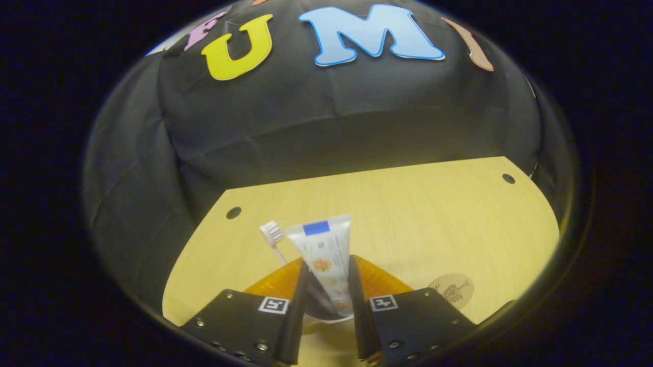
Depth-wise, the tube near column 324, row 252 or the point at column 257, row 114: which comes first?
the tube near column 324, row 252
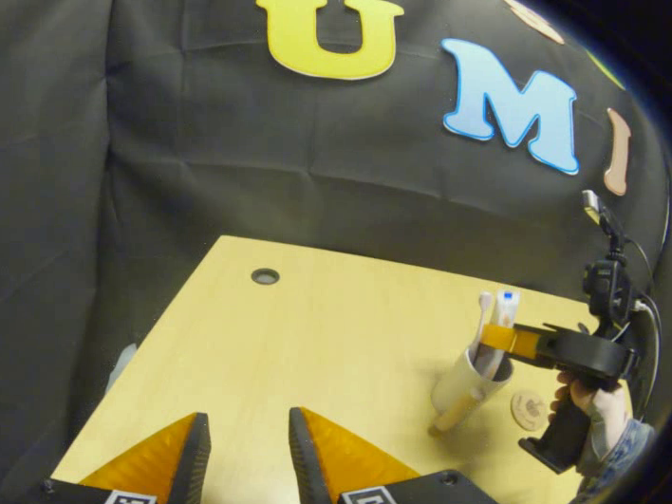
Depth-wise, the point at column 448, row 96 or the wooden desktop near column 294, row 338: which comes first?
the wooden desktop near column 294, row 338
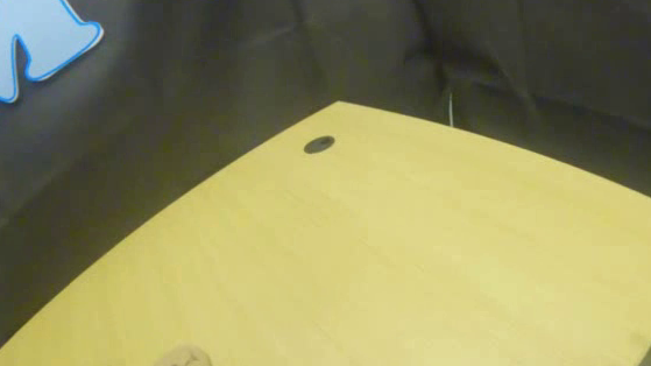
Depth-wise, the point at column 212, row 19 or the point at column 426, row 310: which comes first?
the point at column 426, row 310
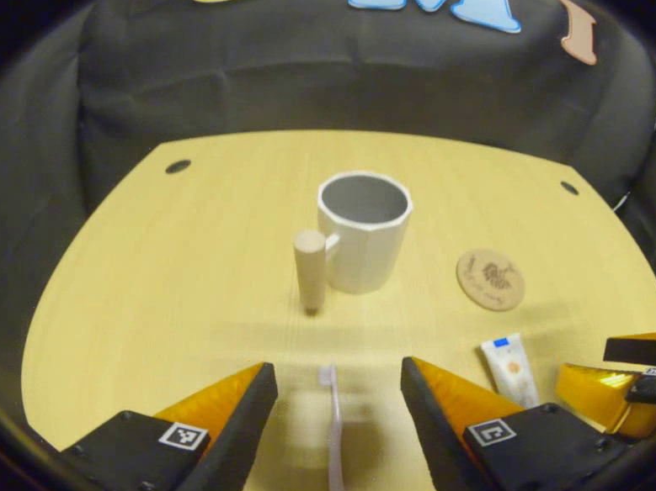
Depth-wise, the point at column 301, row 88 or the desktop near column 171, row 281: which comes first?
the desktop near column 171, row 281
